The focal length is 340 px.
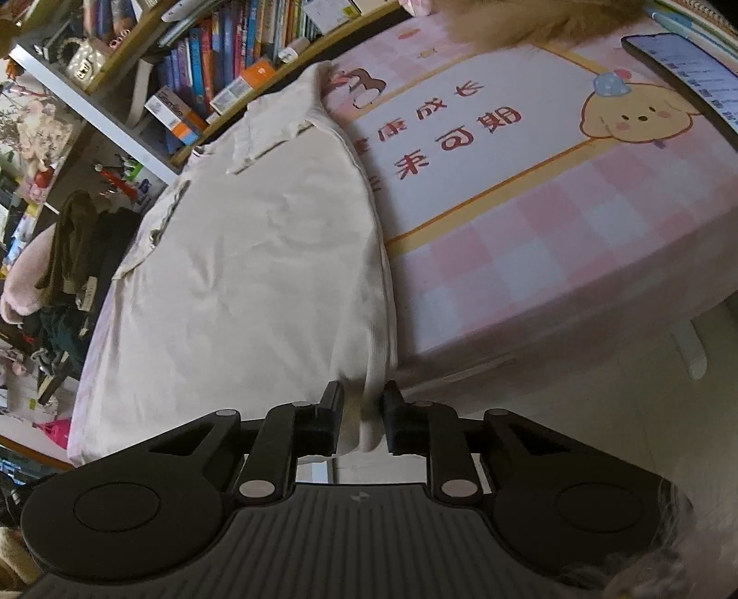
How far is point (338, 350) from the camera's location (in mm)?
153

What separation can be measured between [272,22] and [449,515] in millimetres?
759

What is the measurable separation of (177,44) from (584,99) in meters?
0.733

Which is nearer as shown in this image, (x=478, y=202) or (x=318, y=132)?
(x=478, y=202)

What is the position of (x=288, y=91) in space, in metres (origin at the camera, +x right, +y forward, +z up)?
(-0.119, 0.495, 0.365)

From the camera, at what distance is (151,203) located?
0.757m

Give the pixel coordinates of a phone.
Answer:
(687, 69)

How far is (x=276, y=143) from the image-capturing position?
388 millimetres

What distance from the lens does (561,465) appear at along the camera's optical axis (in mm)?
56

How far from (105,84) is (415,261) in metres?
0.815

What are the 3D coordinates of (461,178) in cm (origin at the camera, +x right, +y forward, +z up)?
(6.1, 19.0, 7.7)

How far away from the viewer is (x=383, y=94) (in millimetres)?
308

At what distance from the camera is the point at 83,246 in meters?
0.570

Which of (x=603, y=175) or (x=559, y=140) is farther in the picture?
(x=559, y=140)

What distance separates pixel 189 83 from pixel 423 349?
748mm

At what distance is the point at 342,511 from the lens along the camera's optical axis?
5.1cm

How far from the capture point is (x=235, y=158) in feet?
1.498

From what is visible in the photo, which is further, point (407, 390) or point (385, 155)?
point (385, 155)
